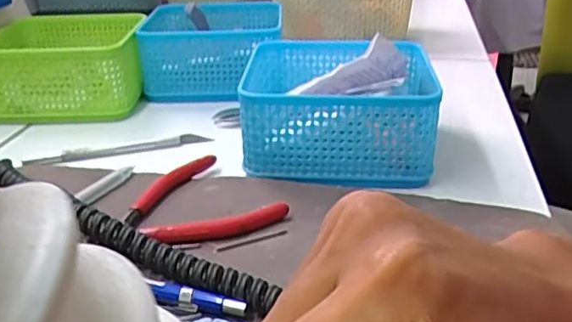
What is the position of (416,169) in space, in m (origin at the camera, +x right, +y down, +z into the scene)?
(0.084, 0.005, 0.400)

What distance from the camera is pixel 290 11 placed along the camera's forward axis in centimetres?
69.6

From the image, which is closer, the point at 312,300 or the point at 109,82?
the point at 312,300

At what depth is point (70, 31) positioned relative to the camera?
0.602 metres

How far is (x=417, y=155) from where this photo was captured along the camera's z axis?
15.52 inches

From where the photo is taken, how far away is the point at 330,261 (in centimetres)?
18.1

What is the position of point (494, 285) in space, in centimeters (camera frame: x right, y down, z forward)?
(5.9, 3.5, 17.7)

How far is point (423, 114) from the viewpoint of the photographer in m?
0.380

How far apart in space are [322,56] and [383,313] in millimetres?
357

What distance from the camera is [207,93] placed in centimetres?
54.8

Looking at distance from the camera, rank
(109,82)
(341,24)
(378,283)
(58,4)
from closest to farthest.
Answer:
1. (378,283)
2. (109,82)
3. (341,24)
4. (58,4)

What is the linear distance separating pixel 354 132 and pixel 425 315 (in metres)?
0.238

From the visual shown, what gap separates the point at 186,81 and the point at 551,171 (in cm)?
87.3

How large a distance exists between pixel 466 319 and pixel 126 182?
29.6cm

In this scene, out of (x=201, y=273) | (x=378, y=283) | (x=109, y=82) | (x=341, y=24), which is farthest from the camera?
(x=341, y=24)

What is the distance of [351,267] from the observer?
0.567 ft

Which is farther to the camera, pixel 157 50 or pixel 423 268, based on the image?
pixel 157 50

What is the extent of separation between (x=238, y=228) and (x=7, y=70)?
0.880 ft

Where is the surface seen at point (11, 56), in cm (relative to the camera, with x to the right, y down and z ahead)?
(-21.8, -8.3, 48.7)

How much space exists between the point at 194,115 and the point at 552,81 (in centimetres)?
112.8

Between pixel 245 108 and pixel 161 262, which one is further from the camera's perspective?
pixel 245 108

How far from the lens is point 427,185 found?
40.5 centimetres

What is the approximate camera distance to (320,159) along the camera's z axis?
400 mm
